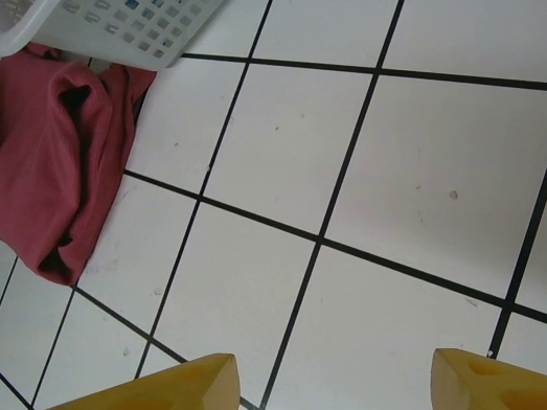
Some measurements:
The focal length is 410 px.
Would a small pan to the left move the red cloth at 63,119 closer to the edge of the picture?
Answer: No
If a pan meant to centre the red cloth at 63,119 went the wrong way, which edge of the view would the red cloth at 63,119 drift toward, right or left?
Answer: Left
